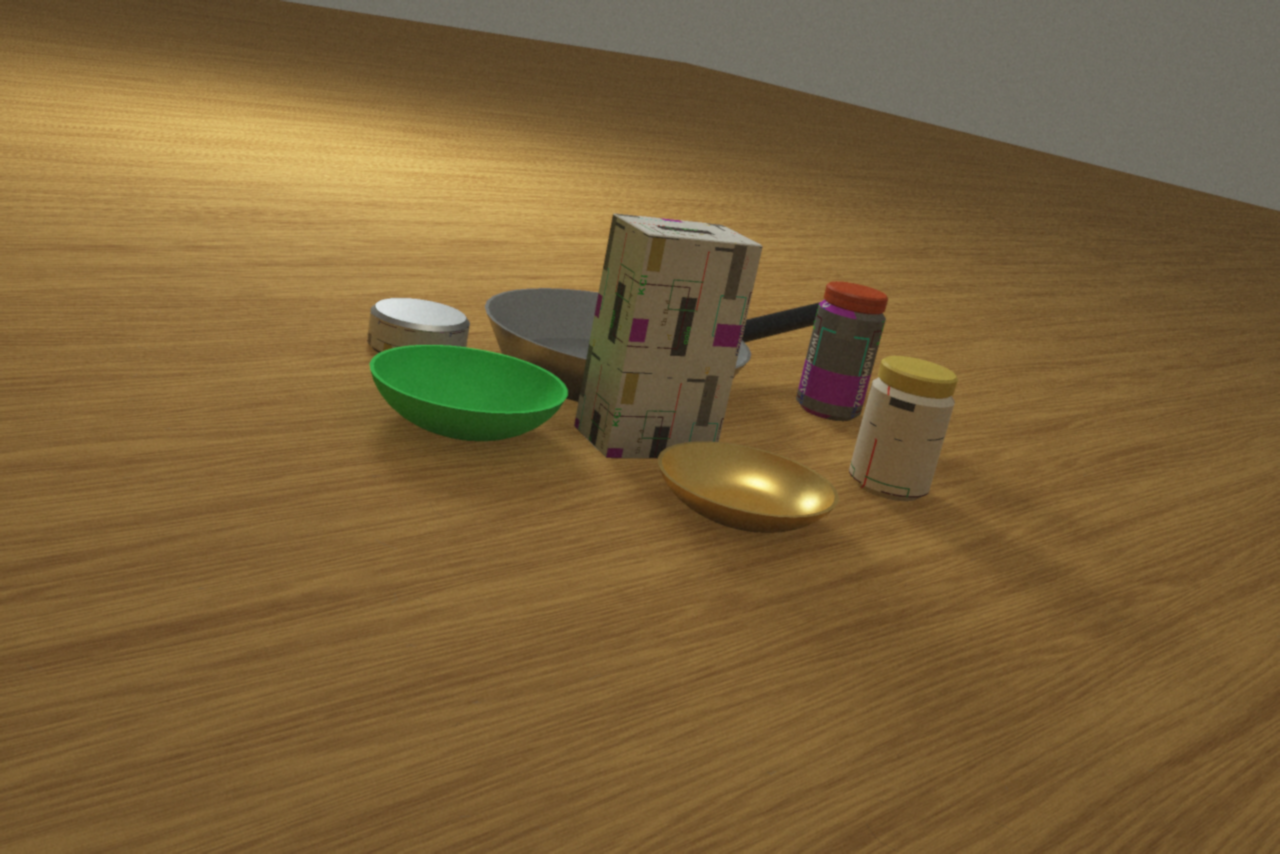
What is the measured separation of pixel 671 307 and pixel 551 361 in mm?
153

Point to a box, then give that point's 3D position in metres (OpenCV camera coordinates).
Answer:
(665, 334), at (0.018, -0.067, 0.894)

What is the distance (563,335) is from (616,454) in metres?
0.29

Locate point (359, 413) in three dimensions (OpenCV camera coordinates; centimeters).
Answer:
(-20.6, -1.0, 90.5)

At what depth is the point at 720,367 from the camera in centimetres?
92.6

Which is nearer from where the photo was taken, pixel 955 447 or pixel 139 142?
pixel 955 447

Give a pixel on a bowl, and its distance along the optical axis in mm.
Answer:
[746,486], 898 mm

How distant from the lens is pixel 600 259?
1569 millimetres

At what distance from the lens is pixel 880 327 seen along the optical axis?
108.7 centimetres

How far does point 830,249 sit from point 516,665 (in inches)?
57.48

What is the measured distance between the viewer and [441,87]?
3183 mm

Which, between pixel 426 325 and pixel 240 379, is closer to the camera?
pixel 240 379

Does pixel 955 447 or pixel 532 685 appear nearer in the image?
pixel 532 685

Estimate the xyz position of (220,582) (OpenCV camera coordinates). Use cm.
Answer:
(-21.8, 8.1, 64.1)

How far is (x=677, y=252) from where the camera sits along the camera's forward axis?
873 mm

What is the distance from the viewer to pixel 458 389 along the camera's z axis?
96.5 cm

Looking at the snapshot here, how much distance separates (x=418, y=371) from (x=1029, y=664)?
49.6 centimetres

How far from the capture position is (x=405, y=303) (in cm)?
107.5

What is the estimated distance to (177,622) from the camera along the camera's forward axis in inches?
23.53
